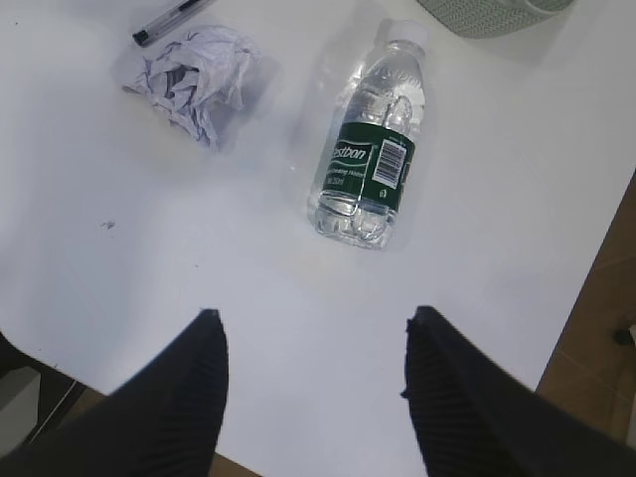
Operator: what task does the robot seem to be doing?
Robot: It looks like it may be about to pick up something from the table, possibly to tidy it, but the exact goal isn't clear from this one frame.
Operator: What's the straight distance from pixel 24,204 over to the waste paper located at 194,70 in m? Answer in a sentence.
Robot: Pixel 24,204 and the waste paper located at 194,70 sit about 0.143 metres from each other.
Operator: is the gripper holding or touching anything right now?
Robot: No, the two dark fingers are open with nothing between them.
Operator: Which sits closer to the camera, pixel 400,169 or pixel 168,380, in this frame? Answer in a sentence.
Robot: Out of pixel 400,169 and pixel 168,380, closest to the camera is pixel 168,380.
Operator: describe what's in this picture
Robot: A white tabletop seen from above with a clear water bottle with a green label lying on it, a crumpled white ball of paper, part of a pen, the edge of a green-grey container at the top, and two dark gripper fingers at the bottom.
